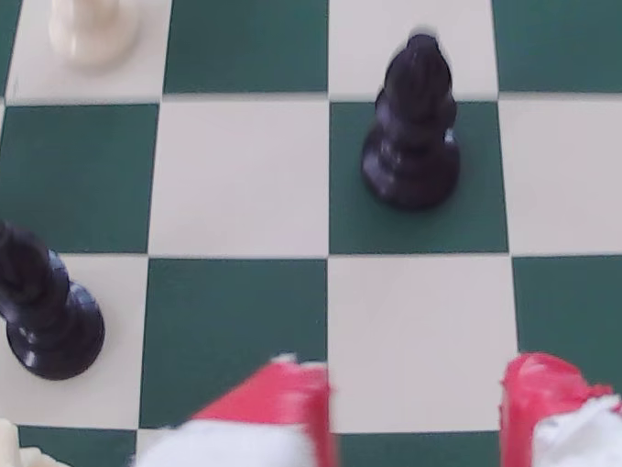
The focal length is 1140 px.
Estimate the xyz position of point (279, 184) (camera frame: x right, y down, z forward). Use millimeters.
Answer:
(-6, -10, 236)

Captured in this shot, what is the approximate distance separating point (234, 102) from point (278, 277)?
42mm

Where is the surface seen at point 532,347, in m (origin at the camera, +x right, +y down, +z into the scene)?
(0.043, 0.023, 0.220)

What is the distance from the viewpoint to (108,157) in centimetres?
24.0

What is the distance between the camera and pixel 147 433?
214 mm

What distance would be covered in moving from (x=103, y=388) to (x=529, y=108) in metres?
0.109

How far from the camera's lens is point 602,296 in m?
0.224

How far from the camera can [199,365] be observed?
0.220m

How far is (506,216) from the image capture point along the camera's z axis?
232mm

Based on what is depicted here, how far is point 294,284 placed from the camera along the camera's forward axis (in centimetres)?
22.7

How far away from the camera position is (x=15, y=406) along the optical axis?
216mm

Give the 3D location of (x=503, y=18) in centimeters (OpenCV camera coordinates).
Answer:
(4.4, -4.9, 25.3)

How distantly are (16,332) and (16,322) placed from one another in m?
0.011

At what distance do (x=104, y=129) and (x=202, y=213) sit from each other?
0.030 m

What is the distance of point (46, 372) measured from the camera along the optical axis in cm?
21.6

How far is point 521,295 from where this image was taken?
0.738 feet

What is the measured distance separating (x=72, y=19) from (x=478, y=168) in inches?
3.67
